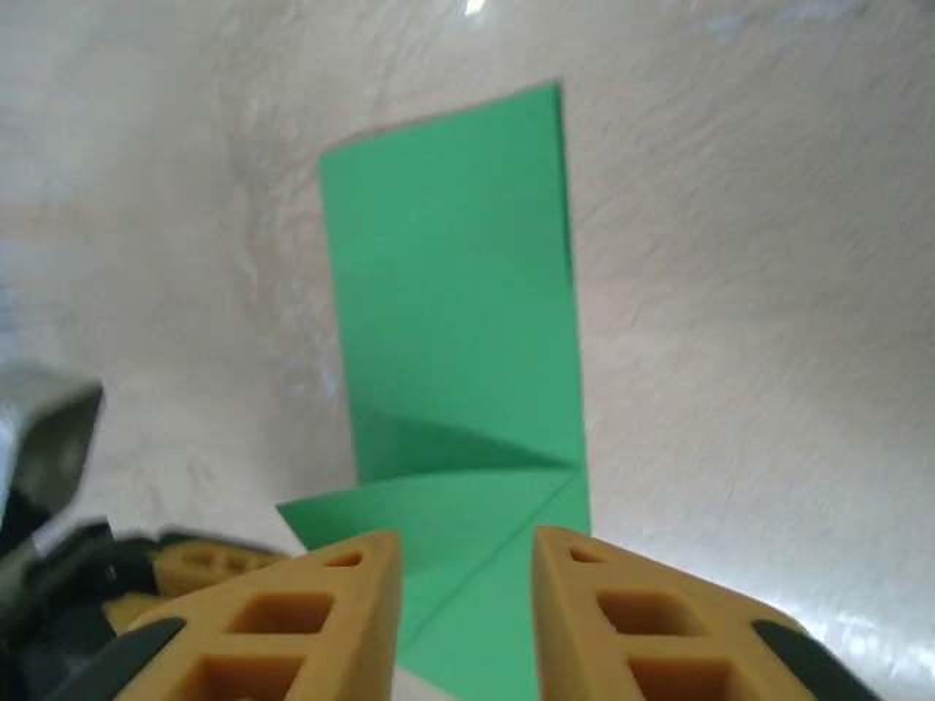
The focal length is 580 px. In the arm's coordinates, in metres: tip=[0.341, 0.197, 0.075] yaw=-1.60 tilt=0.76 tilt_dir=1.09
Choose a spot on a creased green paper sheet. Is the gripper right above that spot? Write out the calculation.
Creased green paper sheet: at (446, 211)
Where the gripper would land: (641, 449)
Offset right in the image ≈ -0.064 m
Offset up in the image ≈ 0.061 m
Image right, in the arm's axes = (cos(yaw), sin(yaw)) = (cos(-1.60), sin(-1.60)) = (-0.029, -1.000)
Image up, in the arm's axes = (-sin(yaw), cos(yaw)) = (1.000, -0.029)
Move = offset right * image right + offset up * image up = -0.064 * (-0.029, -1.000) + 0.061 * (1.000, -0.029) = (0.063, 0.062) m
New position = tip + move = (0.341, 0.197) + (0.063, 0.062) = (0.404, 0.259) m
Length of the move = sqrt(0.063^2 + 0.062^2) = 0.088 m
Lined up (within 0.02 m)? 0.088 >= 0.02, so no
